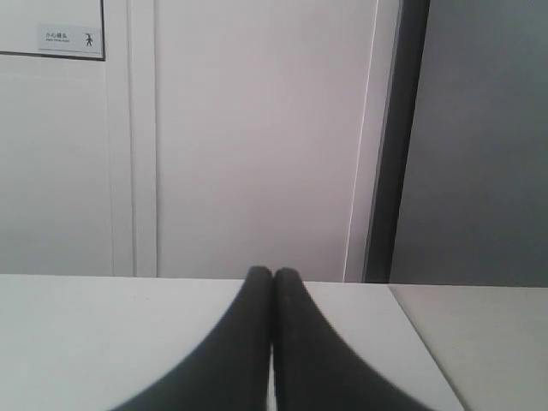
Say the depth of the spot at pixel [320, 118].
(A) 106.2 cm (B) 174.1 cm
(A) 106.2 cm
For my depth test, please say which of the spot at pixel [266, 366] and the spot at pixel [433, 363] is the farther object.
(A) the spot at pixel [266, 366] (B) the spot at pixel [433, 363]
(B) the spot at pixel [433, 363]
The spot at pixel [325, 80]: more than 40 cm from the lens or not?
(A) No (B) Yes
(B) Yes
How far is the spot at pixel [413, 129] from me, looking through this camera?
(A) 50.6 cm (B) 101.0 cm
(B) 101.0 cm
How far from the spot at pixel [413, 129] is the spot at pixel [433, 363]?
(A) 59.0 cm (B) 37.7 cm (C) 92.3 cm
(A) 59.0 cm
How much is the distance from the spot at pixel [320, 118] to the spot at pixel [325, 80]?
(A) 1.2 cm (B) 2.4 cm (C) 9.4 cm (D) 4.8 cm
(C) 9.4 cm
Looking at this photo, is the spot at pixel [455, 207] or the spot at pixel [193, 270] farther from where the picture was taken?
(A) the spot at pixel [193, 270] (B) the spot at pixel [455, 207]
(A) the spot at pixel [193, 270]
